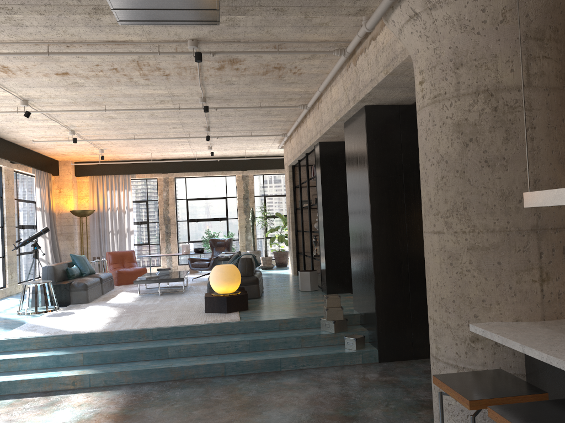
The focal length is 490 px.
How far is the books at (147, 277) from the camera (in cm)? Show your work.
Opposite edges: (137, 278), (159, 277)
Physical size ≈ 42.1 cm
Size in pixels = √((159 - 137)² + (278 - 277)²) = 22 px
Depth = focal length · physical size / size in pixels = 490 · 42.1 / 22 = 937.7 cm
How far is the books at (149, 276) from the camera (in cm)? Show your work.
Opposite edges: (139, 277), (158, 275)
Physical size ≈ 37.2 cm
Size in pixels = √((158 - 139)² + (277 - 275)²) = 19 px
Depth = focal length · physical size / size in pixels = 490 · 37.2 / 19 = 959.4 cm
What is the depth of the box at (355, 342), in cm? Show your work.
Opposite edges: (344, 342), (364, 342)
Physical size ≈ 24.4 cm
Size in pixels = 364 - 344 = 20 px
Depth = focal length · physical size / size in pixels = 490 · 24.4 / 20 = 597.8 cm
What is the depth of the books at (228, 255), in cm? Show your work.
Opposite edges: (217, 256), (237, 251)
Physical size ≈ 42.3 cm
Size in pixels = √((237 - 217)² + (256 - 251)²) = 21 px
Depth = focal length · physical size / size in pixels = 490 · 42.3 / 21 = 987.0 cm
